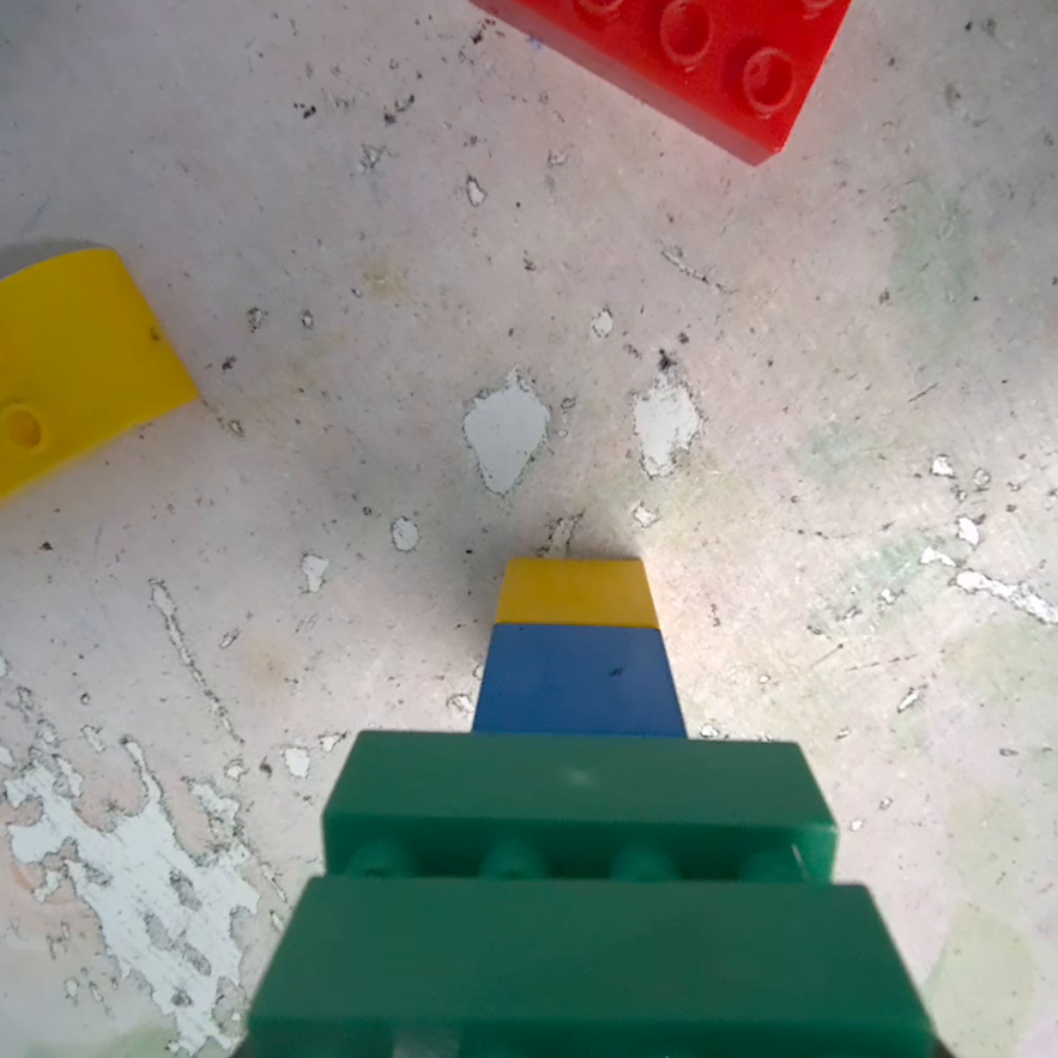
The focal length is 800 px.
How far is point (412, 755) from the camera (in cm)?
8.5
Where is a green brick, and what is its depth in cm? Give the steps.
Location: (543, 974)
Edges: (248, 1052), (931, 1052)
Span in the image = 931 - 248 = 683 px
True span: about 5.4 cm
Distance = focal length * true span / span in the image = 800 * 5.4 / 683 = 6.3 cm
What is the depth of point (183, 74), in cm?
15.6
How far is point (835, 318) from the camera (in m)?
0.171
